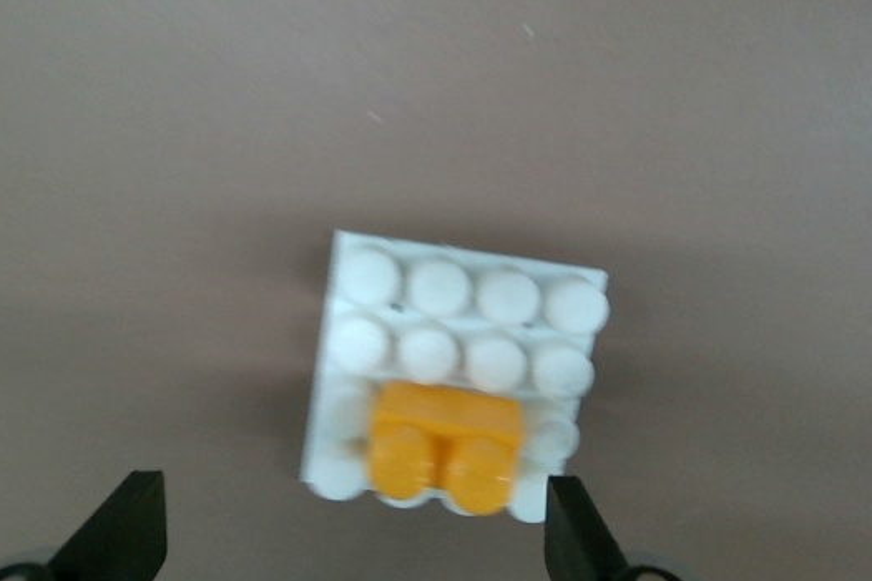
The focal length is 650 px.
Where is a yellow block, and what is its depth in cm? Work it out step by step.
Pixel: (439, 437)
Edges: (370, 433), (517, 461)
Size in the image = sqrt((517 - 370)**2 + (461 - 433)**2) = 150 px
Actual size ~ 6.3 cm
Depth = focal length * actual size / size in the image = 650 * 6.3 / 150 = 27.3 cm
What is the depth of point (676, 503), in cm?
33.6
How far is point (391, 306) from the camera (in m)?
0.297
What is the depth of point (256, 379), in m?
0.313
